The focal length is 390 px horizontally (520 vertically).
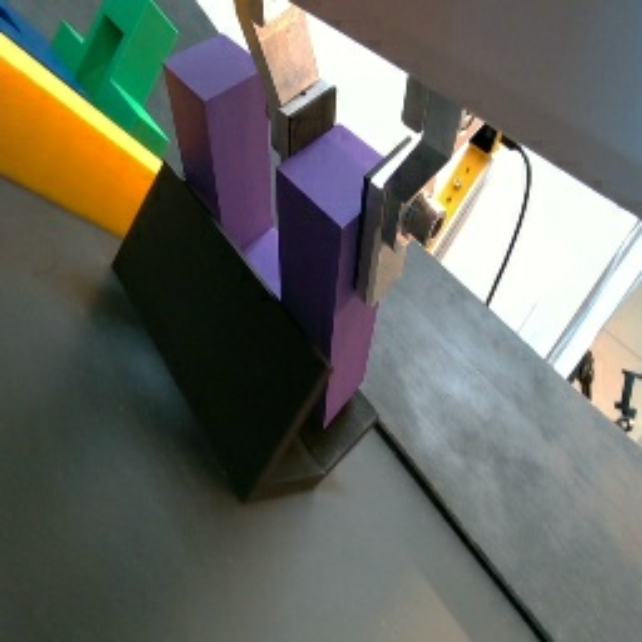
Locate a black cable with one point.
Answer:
[520,226]

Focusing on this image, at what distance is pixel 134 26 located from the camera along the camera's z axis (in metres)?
0.298

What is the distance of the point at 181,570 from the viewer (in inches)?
3.99

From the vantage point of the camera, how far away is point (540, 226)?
539 millimetres

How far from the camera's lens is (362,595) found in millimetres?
155

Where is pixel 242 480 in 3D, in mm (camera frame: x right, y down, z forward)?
(-26, 43, 143)

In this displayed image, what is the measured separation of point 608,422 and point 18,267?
476 millimetres

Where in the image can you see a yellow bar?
(63, 139)

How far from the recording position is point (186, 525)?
0.375 feet

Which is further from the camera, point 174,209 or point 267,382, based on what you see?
point 174,209

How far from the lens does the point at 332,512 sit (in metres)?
0.186

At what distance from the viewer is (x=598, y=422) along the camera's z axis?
385 mm

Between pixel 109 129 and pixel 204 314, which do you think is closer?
pixel 204 314

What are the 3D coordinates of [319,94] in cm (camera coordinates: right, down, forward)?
(0.2, -5.6, 12.7)

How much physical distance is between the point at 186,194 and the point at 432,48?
134 mm

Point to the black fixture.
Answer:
[214,327]

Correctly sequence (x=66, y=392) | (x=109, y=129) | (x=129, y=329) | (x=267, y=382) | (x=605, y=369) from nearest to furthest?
(x=66, y=392)
(x=267, y=382)
(x=129, y=329)
(x=109, y=129)
(x=605, y=369)

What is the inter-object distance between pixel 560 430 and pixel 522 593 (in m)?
0.137

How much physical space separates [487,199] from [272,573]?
56.1cm

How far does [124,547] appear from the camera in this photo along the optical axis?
0.094 metres
